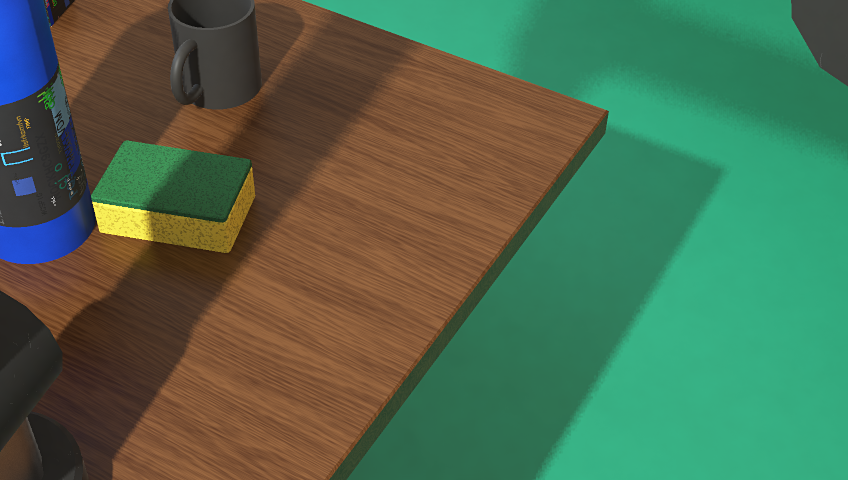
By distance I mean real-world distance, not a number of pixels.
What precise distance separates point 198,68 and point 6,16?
26.7 cm

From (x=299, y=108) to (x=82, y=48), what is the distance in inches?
8.98

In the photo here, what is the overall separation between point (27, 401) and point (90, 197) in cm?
29.5

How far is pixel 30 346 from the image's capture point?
2.211 feet

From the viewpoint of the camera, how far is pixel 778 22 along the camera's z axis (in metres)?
2.244

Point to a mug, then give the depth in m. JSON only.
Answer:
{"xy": [214, 53], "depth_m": 1.017}

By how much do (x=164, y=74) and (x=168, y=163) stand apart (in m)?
0.178

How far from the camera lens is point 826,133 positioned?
6.603 ft

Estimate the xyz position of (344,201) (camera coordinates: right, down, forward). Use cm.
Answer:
(-6.6, -3.2, 97.8)

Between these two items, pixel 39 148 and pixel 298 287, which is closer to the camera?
pixel 39 148

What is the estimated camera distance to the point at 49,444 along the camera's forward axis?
76.0 cm

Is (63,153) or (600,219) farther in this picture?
(600,219)

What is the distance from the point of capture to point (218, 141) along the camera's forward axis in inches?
40.50

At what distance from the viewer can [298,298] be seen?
0.901 metres

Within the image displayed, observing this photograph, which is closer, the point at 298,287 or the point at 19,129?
the point at 19,129

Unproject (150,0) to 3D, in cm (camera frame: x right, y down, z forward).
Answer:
(-27.3, -23.9, 117.9)

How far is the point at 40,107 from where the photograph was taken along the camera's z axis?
83.4 cm

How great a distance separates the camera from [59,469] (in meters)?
0.747
